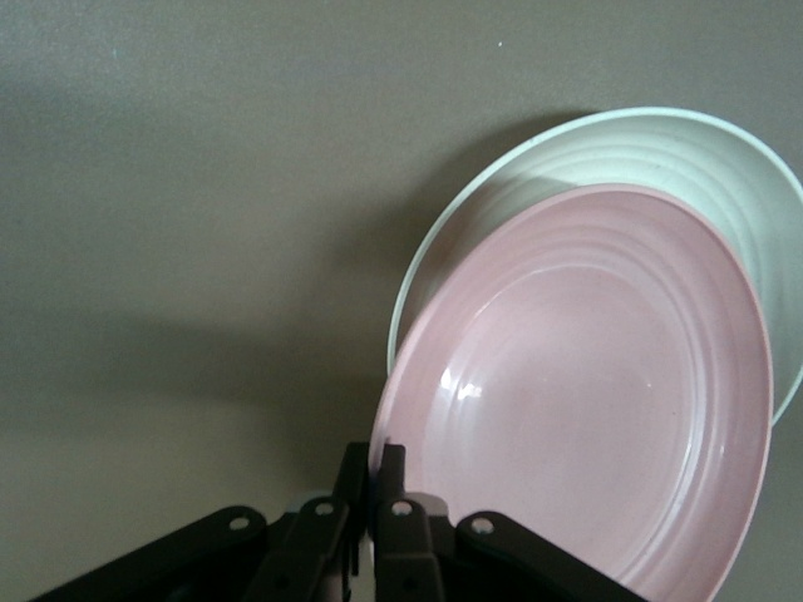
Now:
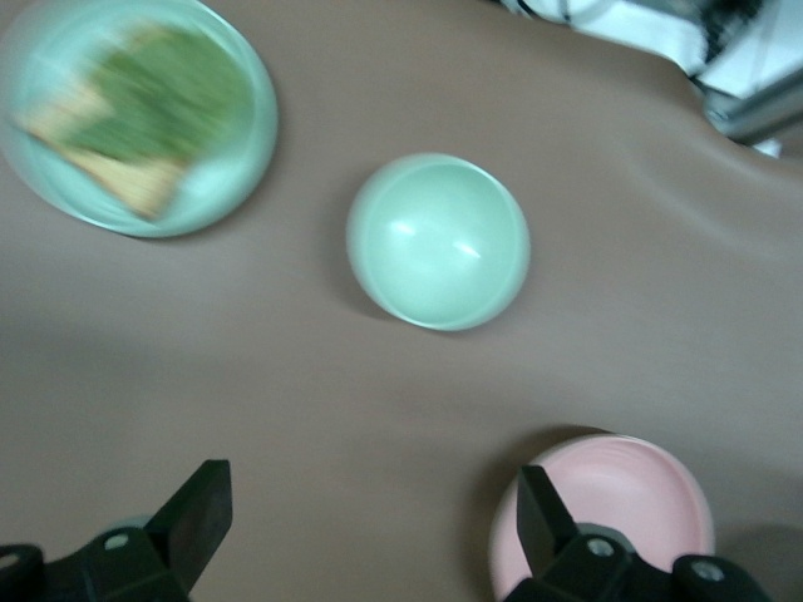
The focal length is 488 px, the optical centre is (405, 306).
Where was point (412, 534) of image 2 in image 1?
[229, 346]
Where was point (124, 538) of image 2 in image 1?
on the gripper
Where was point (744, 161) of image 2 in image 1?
out of view
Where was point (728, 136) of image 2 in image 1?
out of view
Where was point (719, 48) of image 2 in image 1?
out of view
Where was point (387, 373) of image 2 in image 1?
out of view
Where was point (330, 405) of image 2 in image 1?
out of view
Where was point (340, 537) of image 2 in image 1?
[77, 357]
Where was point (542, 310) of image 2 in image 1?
out of view
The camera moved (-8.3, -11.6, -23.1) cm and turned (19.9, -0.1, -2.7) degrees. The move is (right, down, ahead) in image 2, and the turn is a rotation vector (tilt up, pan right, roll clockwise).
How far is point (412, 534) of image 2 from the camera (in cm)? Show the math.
Same point in image 1: (229, 346)
Lens distortion: small
Corrected for the turn = (229, 346) rotated by (-19.9, 0.1, 2.7) degrees = (208, 520)
Shift in x = 208 - 412 = -204 px
Pixels from centre = 208 - 405 = -197 px
Depth = (focal length × move right - pixels from centre × move ahead) / shift = (488 × (-8.3) - (-197) × (-23.1)) / (-204) = (-4050.4 - 4550.7) / (-204) = -8601.1 / (-204) = 42.2 cm
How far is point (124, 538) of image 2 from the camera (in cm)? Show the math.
Same point in image 1: it moves with the camera, so can't triangulate
Depth by eye ≈ 10.5 cm
